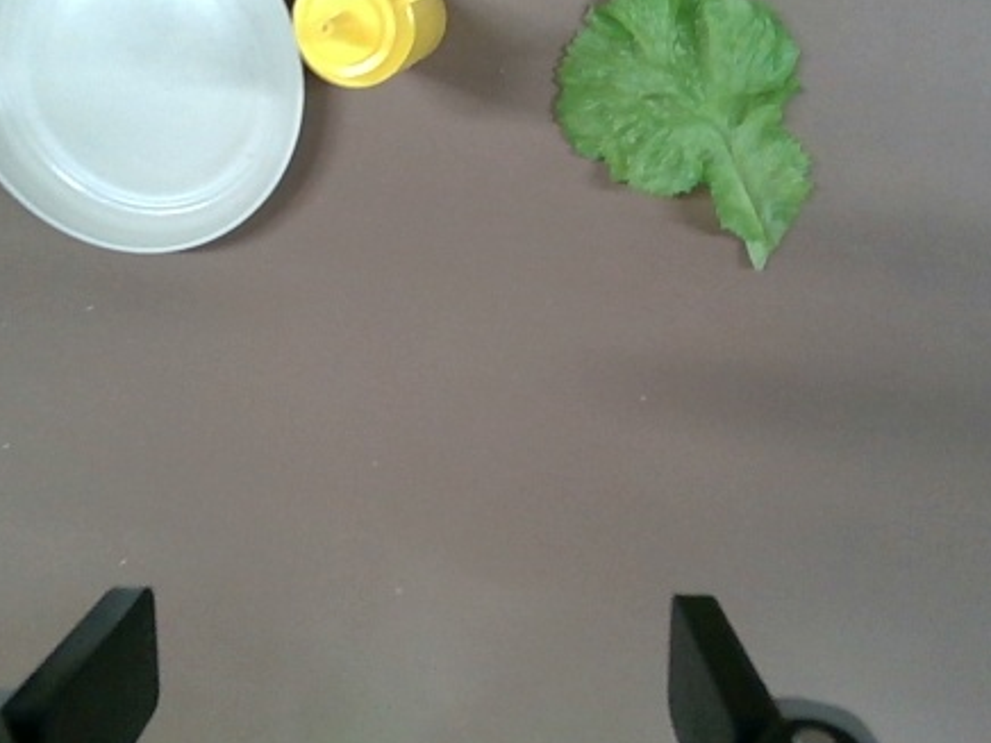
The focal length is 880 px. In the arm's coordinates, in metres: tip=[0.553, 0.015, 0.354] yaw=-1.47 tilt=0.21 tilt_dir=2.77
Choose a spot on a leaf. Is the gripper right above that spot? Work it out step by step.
Leaf: pixel (678, 73)
Spot straight below the gripper: (510, 216)
Error right in the image ~ 0.087 m
Error up in the image ~ 0.080 m
Image right, in the arm's axes = (cos(yaw), sin(yaw)) = (cos(-1.47), sin(-1.47)) = (0.101, -0.995)
Image up, in the arm's axes = (-sin(yaw), cos(yaw)) = (0.995, 0.101)
Move = error right * image right + error up * image up = 0.087 * (0.101, -0.995) + 0.080 * (0.995, 0.101) = (0.088, -0.078) m
Goal = tip + move = (0.553, 0.015) + (0.088, -0.078) = (0.641, -0.063) m
Length of the move = sqrt(0.088**2 + (-0.078)**2) = 0.118 m
Lined up (within 0.02 m)? 0.118 >= 0.02, so no
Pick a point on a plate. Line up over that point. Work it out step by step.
Plate: pixel (121, 57)
Spot straight below the gripper: (510, 216)
Error right in the image ~ -0.215 m
Error up in the image ~ 0.091 m
Image right, in the arm's axes = (cos(yaw), sin(yaw)) = (cos(-1.47), sin(-1.47)) = (0.101, -0.995)
Image up, in the arm's axes = (-sin(yaw), cos(yaw)) = (0.995, 0.101)
Move = error right * image right + error up * image up = -0.215 * (0.101, -0.995) + 0.091 * (0.995, 0.101) = (0.069, 0.223) m
Goal = tip + move = (0.553, 0.015) + (0.069, 0.223) = (0.622, 0.238) m
Length of the move = sqrt(0.069**2 + 0.223**2) = 0.233 m
Lined up to begin with (within 0.02 m)? 0.233 >= 0.02, so no
